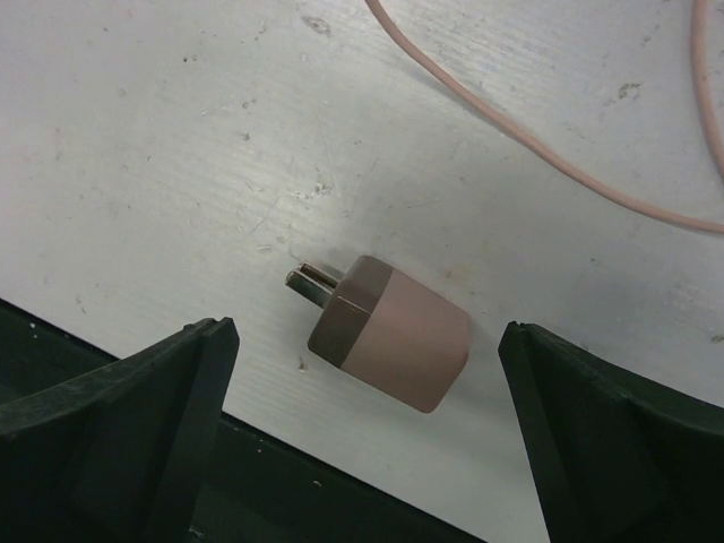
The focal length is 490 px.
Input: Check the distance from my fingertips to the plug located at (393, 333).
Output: 1.0 cm away.
